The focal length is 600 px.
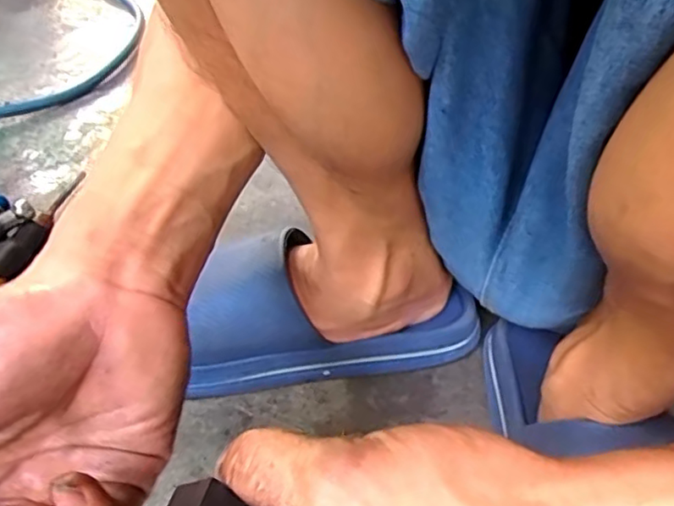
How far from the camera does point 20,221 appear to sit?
0.538 meters

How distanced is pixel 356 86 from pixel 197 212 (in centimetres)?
10.0

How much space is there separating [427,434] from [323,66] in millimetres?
126

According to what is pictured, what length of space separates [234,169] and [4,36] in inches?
33.25

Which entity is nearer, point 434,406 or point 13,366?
point 13,366

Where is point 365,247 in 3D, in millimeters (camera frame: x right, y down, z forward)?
(17, -2, 372)

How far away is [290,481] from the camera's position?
15.5 centimetres

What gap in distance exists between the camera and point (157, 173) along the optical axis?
273mm

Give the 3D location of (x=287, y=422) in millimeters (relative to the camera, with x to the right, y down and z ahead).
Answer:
(-35, 121, 419)

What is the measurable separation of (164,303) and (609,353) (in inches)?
8.31

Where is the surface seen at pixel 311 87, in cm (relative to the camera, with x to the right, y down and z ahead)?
(-0.9, -5.7, 21.6)

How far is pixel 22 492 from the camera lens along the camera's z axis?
21.4cm

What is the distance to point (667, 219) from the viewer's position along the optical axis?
0.157 metres

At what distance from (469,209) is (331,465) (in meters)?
0.196

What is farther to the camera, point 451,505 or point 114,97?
point 114,97

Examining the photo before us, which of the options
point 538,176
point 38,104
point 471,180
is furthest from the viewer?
point 38,104

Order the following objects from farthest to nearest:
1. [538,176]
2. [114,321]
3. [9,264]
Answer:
[9,264] > [538,176] > [114,321]

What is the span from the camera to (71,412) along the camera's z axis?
22.0 cm

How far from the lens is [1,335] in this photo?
0.654ft

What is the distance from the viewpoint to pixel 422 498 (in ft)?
0.476

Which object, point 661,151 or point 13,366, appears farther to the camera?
point 13,366

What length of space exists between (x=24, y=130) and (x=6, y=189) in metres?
0.129

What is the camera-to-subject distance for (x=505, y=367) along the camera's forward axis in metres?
0.423
